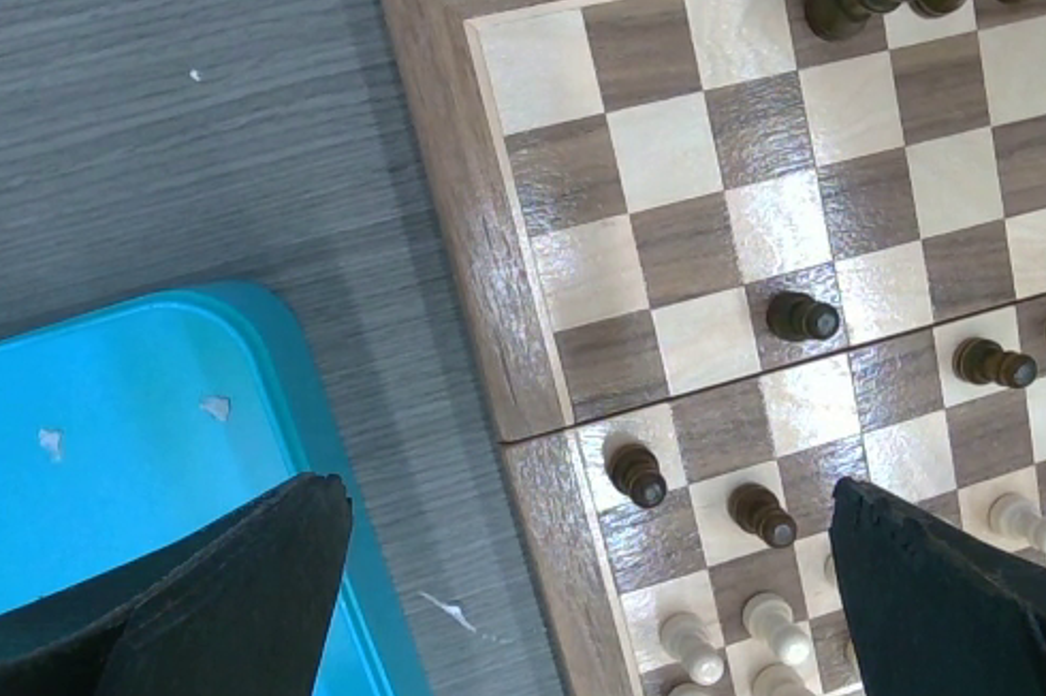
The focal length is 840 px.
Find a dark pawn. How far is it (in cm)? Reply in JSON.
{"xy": [980, 359], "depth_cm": 27.1}
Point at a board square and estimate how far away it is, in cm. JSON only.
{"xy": [639, 35], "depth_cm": 24.2}
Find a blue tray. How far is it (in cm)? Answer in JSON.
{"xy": [84, 445], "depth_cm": 25.5}
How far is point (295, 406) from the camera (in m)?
0.23
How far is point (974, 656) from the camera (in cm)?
9.5
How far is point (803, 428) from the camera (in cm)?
27.2
